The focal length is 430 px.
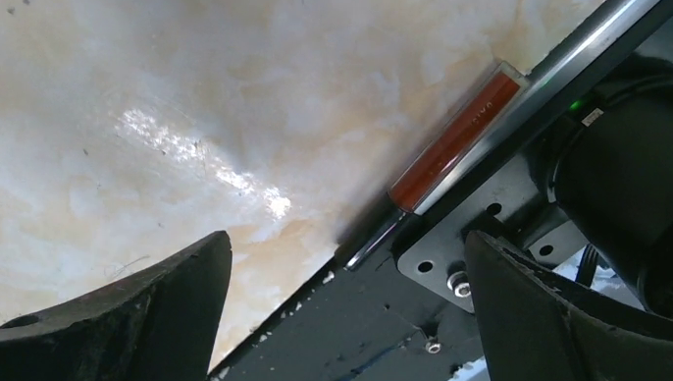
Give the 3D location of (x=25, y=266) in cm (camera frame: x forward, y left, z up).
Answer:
(18.4, 13.0, -3.2)

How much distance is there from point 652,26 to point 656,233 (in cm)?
7.6

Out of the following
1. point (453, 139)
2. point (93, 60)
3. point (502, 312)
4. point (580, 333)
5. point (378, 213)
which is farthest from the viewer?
point (378, 213)

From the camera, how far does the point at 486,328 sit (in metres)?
0.123

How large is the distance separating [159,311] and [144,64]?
8.4cm

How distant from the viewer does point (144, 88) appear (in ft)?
0.472

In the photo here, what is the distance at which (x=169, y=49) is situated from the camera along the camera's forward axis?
13.7 cm

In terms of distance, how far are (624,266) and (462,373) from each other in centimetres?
15.7

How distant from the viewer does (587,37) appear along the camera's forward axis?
144 mm

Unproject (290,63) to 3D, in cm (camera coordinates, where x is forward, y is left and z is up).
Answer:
(14.3, 1.5, 4.3)

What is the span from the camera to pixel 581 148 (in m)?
0.142

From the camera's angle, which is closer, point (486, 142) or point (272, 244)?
point (486, 142)

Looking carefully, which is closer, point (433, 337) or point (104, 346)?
point (104, 346)

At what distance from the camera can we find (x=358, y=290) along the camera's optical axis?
0.682 ft

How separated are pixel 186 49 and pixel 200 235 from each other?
0.079m

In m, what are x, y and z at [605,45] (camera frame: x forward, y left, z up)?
(0.146, -0.098, 0.053)

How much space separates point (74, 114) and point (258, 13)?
0.072 m

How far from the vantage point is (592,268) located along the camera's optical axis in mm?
196

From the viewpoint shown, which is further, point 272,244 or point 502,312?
point 272,244

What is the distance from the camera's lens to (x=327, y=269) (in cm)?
20.3

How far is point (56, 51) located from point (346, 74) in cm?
9.2

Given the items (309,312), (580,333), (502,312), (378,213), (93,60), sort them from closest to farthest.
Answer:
(580,333)
(502,312)
(93,60)
(378,213)
(309,312)

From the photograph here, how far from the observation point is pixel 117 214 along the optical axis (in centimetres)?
17.3
